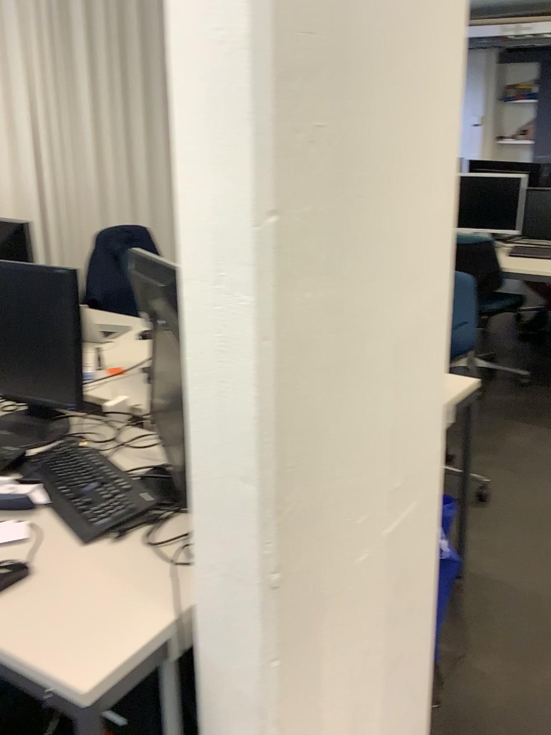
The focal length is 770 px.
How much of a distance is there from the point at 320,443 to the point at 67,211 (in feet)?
11.1

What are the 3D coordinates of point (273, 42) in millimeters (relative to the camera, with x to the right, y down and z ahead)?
(-3, -423, 983)

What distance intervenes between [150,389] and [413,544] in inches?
29.1

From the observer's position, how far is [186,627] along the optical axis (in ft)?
4.63

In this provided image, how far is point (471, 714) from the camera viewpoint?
2.11 metres

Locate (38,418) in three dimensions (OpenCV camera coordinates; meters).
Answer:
(-0.66, 0.14, 2.17)

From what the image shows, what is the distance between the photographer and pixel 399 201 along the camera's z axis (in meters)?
1.37

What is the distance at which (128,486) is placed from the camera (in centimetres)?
175

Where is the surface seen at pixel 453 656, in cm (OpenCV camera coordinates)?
(53, 86, 232)

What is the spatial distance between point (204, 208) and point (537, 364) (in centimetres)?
388

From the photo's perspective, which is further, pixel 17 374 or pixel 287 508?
pixel 17 374

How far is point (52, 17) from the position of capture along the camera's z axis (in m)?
3.97

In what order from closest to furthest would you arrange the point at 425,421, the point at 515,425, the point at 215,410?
the point at 215,410
the point at 425,421
the point at 515,425

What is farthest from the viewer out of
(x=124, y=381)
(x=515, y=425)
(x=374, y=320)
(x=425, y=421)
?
(x=515, y=425)

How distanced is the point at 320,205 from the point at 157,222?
12.9 feet

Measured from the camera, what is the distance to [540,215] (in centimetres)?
463

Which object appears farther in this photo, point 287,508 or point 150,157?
point 150,157

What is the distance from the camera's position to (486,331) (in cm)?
469

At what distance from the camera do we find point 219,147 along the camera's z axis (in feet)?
3.33

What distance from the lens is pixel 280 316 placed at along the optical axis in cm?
111

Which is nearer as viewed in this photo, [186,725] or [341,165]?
[341,165]

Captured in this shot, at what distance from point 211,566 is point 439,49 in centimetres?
101

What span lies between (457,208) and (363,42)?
151 inches
